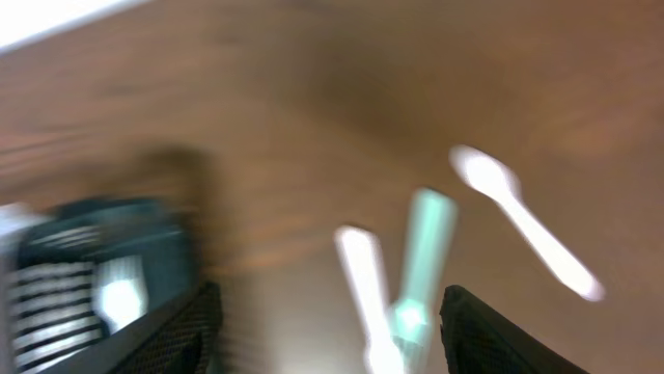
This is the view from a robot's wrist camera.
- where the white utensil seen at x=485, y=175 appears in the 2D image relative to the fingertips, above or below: Above.
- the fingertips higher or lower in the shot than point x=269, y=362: Higher.
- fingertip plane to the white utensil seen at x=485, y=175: 0.230m.
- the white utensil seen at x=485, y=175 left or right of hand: Right.
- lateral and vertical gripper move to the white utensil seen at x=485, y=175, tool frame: Right 0.150m, then down 0.055m.
